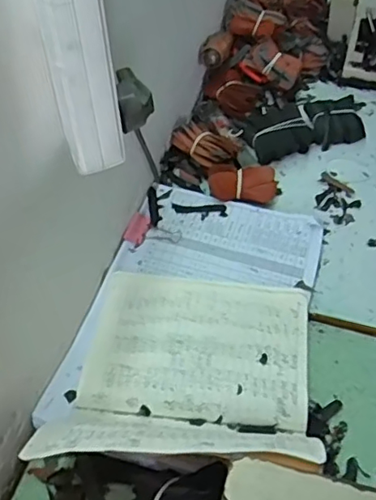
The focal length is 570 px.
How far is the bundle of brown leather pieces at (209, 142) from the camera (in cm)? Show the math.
Edge pixels: (172, 131), (233, 161)
Real size: about 8.5 cm
Size in the image = sqrt((233 - 172)^2 + (161 - 131)^2) = 68 px
Distance from the camera = focal length * real size / size in the image = 570 * 8.5 / 68 = 71.2 cm
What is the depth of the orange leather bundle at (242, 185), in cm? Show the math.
Edge pixels: (209, 190), (277, 183)
Real size: about 8.2 cm
Size in the image = sqrt((277 - 209)^2 + (190 - 183)^2) = 68 px
Distance from the camera = focal length * real size / size in the image = 570 * 8.2 / 68 = 68.7 cm
